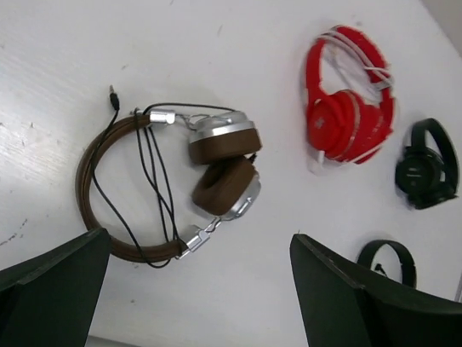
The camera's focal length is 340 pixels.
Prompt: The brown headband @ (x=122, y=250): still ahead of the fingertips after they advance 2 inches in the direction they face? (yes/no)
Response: Yes

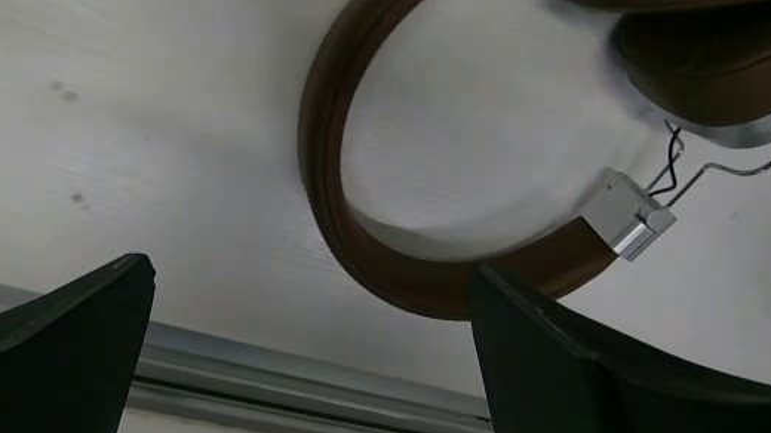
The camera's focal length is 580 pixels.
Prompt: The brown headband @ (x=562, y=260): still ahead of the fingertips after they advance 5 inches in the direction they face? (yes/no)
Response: No

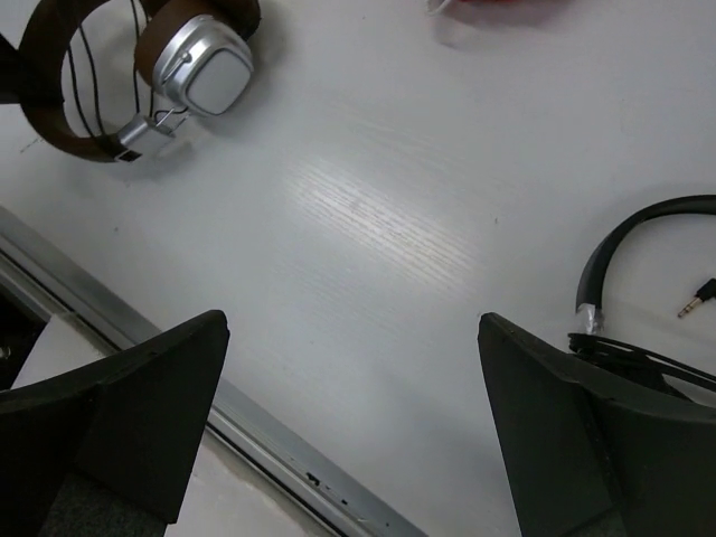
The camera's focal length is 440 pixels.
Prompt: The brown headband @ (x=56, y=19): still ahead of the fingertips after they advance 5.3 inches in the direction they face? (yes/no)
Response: Yes

